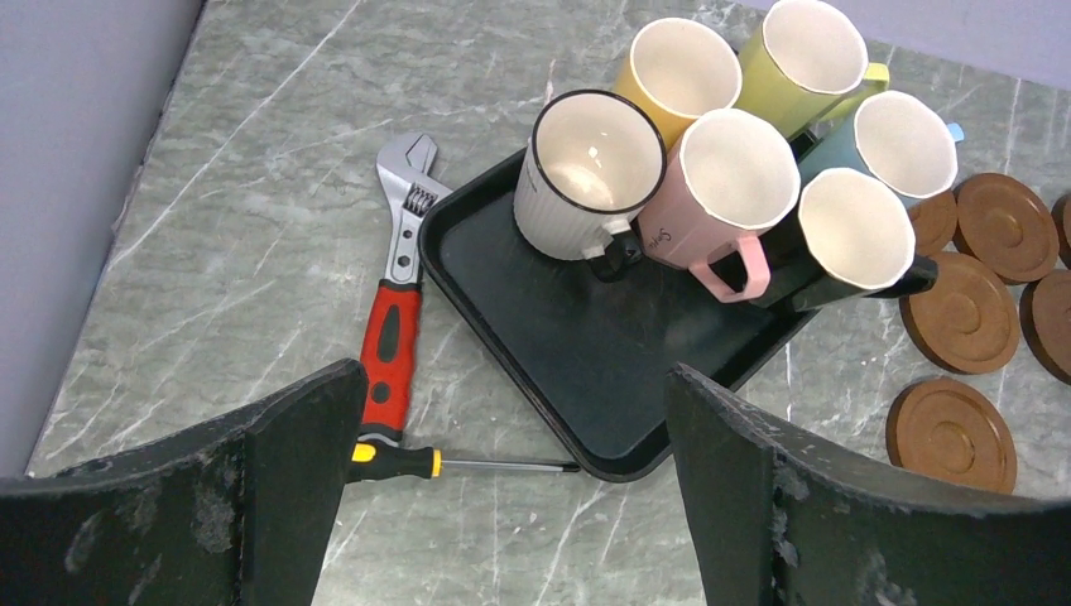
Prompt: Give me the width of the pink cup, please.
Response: 2.9 inches

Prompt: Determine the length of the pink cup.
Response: 4.3 inches

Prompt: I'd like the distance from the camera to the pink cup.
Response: 13.9 inches

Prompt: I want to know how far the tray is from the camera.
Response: 16.1 inches

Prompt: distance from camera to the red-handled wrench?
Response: 15.9 inches

